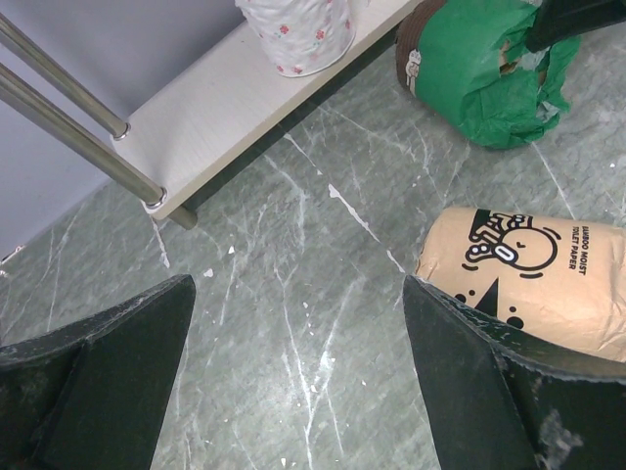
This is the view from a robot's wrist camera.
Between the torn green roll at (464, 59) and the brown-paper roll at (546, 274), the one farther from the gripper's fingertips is the torn green roll.
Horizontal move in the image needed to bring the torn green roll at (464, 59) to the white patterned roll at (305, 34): left.
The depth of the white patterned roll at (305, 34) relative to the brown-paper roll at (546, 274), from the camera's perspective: farther.
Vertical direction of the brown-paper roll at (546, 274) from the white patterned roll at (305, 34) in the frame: down
